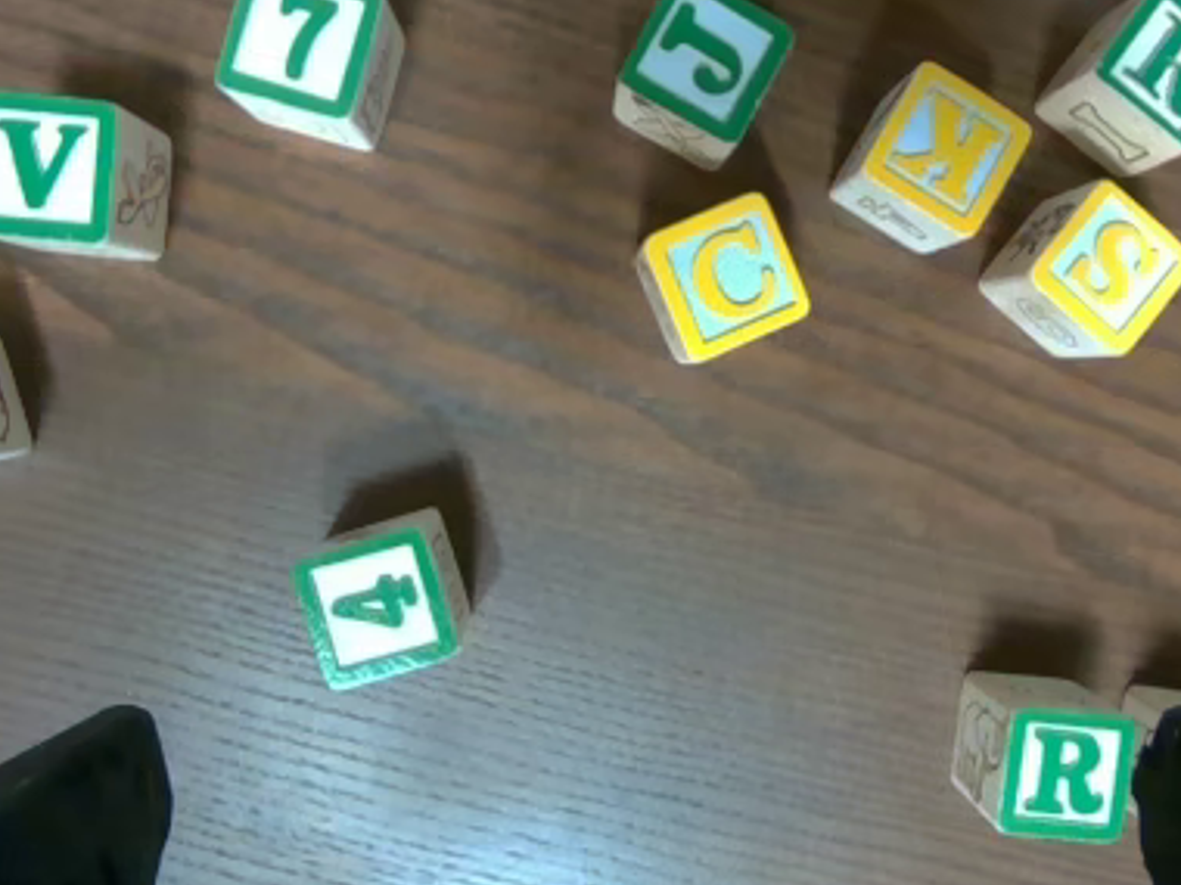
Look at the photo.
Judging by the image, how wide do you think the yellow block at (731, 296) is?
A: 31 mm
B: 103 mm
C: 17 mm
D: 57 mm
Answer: A
